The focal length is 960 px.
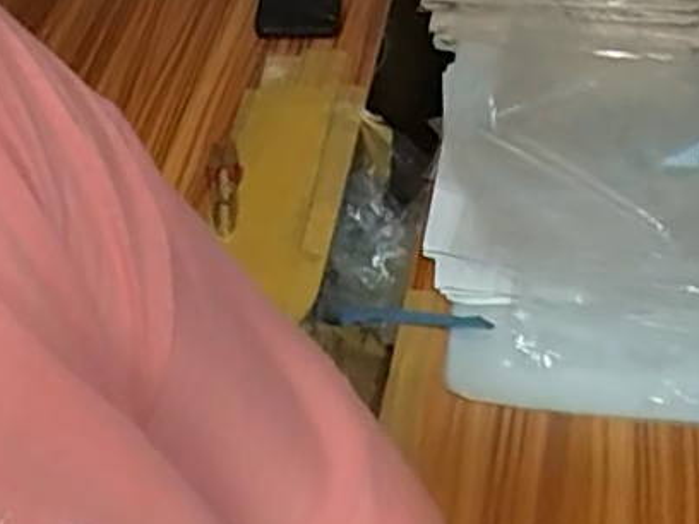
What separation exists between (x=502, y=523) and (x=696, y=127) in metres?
0.34

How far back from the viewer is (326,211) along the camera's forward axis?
75.7cm

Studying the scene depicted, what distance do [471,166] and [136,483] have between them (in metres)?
0.53

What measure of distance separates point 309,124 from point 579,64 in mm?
236

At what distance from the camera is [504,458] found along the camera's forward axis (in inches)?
24.27

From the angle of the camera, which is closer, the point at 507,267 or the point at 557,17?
the point at 507,267

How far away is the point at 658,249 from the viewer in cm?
63.2

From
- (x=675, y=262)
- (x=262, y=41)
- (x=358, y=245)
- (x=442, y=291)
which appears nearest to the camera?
(x=675, y=262)

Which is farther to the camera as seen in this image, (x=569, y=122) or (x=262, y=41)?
(x=262, y=41)

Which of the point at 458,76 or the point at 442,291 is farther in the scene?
the point at 458,76

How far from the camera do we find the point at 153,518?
239 millimetres

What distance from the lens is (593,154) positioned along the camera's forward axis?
0.68 meters

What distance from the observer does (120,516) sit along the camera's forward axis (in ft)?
0.76

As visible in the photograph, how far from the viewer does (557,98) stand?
0.71 metres

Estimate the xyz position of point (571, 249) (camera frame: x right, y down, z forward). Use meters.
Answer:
(0.153, -0.009, 0.660)

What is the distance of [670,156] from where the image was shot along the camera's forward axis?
0.70 m

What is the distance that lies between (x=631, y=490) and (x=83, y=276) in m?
0.45

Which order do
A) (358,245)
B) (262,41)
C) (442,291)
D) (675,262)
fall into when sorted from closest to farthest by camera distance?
(675,262) < (442,291) < (358,245) < (262,41)

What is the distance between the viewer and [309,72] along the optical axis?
88.5cm

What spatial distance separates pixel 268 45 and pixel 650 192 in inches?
16.65

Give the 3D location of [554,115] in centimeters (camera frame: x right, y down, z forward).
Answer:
(15.0, -10.8, 70.1)

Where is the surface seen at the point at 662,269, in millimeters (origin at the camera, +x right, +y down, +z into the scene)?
(203, 5, 620)

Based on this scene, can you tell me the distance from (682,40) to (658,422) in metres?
0.39
